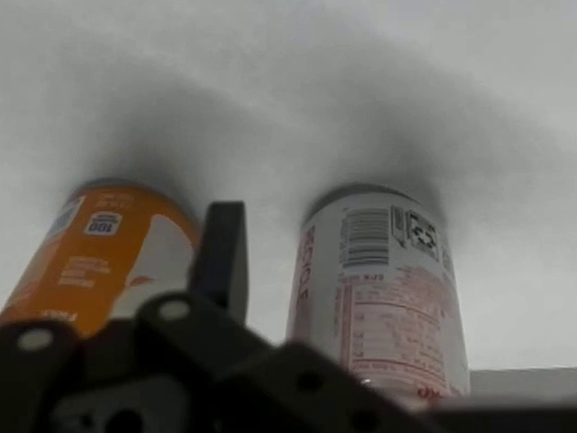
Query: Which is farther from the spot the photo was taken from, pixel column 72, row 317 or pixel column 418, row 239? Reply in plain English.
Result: Given pixel column 72, row 317 and pixel column 418, row 239, the farther one from the lens is pixel column 418, row 239.
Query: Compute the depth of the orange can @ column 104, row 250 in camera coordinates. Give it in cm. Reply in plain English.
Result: From the lens, the orange can @ column 104, row 250 is about 25.2 centimetres away.
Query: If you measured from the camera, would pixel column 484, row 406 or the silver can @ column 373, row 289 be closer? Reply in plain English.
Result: Weighing pixel column 484, row 406 against the silver can @ column 373, row 289 for camera distance, the nearer is pixel column 484, row 406.
